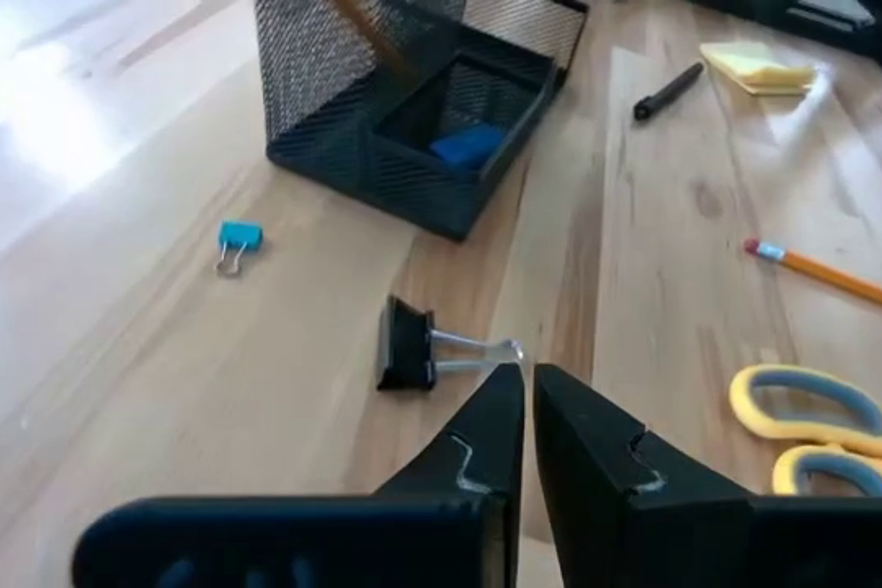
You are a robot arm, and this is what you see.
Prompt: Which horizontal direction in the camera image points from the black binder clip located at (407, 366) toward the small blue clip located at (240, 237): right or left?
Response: left

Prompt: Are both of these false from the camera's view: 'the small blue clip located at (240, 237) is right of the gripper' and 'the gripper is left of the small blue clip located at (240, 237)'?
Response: yes

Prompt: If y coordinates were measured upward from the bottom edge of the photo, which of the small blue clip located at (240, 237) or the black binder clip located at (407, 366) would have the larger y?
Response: the small blue clip

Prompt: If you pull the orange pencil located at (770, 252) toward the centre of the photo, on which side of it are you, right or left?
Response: left

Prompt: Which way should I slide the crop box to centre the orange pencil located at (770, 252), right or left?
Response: right

